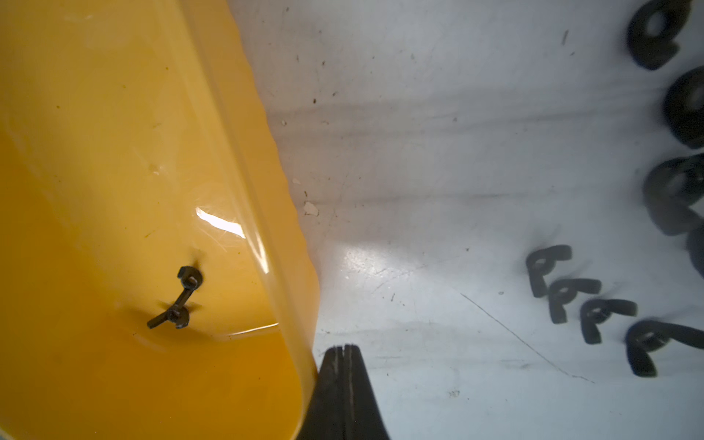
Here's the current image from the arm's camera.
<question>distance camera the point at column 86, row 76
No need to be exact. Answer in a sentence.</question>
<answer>The camera is separated from the point at column 86, row 76 by 12 centimetres.</answer>
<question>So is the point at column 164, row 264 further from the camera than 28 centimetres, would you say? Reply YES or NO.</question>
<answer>NO</answer>
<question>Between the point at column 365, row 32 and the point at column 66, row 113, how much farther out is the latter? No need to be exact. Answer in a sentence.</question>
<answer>The depth of the point at column 66, row 113 minus the depth of the point at column 365, row 32 comes out to 2 centimetres.</answer>
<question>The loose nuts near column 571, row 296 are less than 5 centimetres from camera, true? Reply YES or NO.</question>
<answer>NO</answer>
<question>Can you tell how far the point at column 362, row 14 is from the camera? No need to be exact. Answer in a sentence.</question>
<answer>Seen from the camera, the point at column 362, row 14 lies at a depth of 10 centimetres.</answer>
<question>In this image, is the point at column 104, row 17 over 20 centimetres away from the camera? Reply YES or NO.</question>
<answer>NO</answer>
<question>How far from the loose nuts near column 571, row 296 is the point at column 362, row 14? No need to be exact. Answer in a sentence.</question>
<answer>The distance separating the point at column 362, row 14 and the loose nuts near column 571, row 296 is roughly 17 centimetres.</answer>
